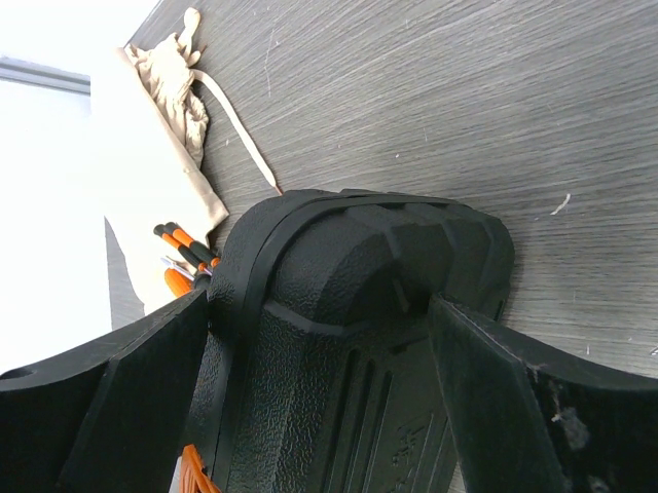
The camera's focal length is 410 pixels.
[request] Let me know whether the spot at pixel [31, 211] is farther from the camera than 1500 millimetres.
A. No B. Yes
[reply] A. No
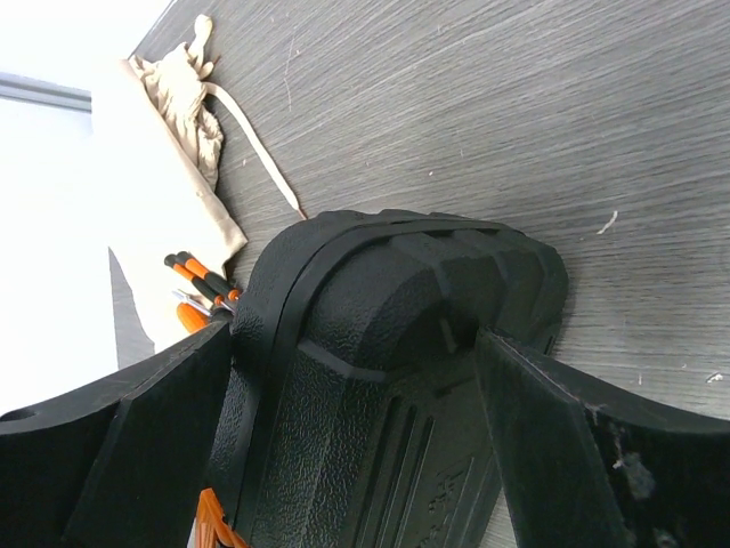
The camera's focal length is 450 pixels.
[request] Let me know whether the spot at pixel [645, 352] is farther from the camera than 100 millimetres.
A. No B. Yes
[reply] B. Yes
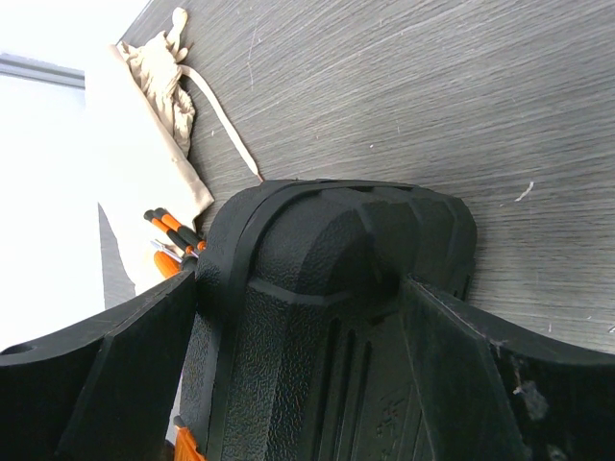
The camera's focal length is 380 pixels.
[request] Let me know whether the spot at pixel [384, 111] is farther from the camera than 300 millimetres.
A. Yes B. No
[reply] B. No
